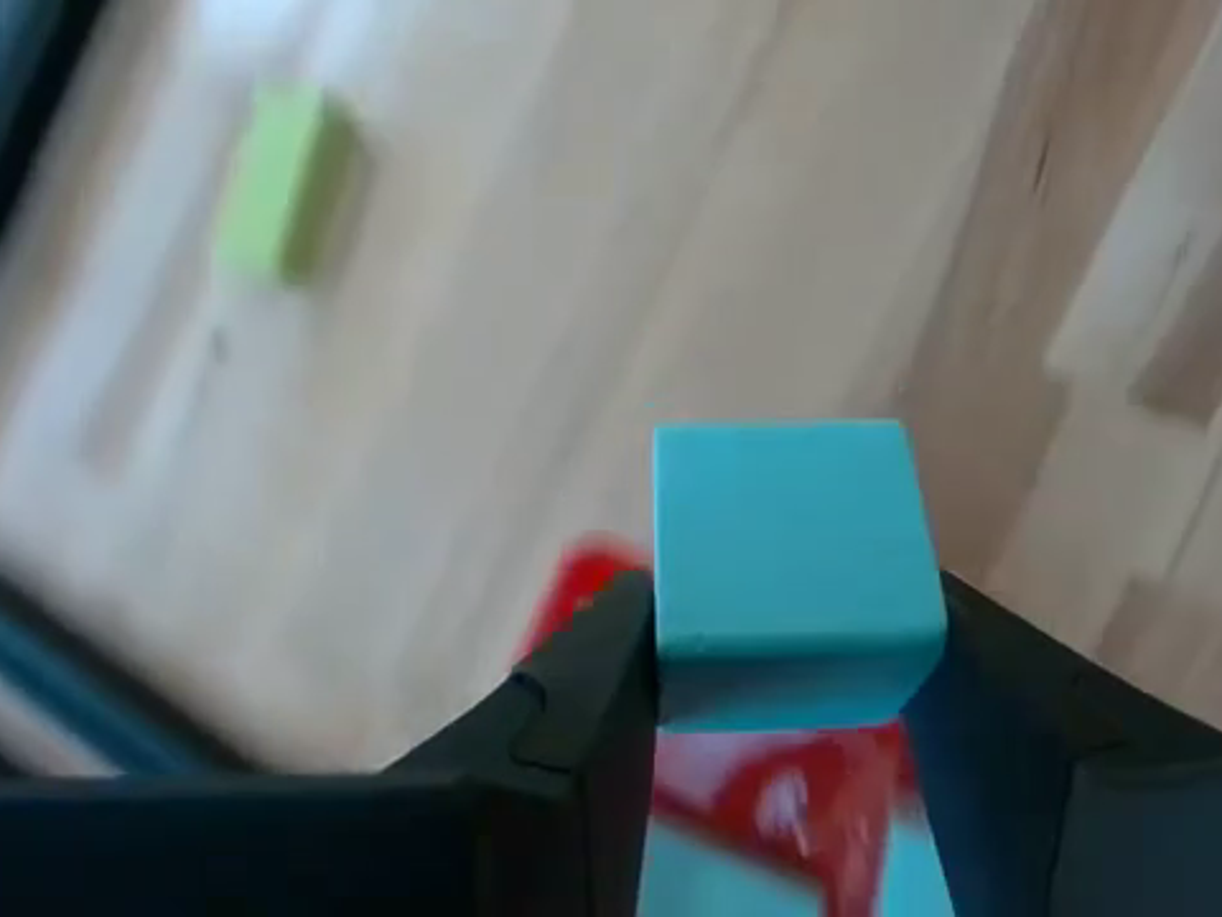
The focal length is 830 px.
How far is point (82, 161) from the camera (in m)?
0.314
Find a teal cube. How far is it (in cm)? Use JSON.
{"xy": [795, 566], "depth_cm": 8.9}
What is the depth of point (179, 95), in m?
0.305
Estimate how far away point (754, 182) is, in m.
0.247
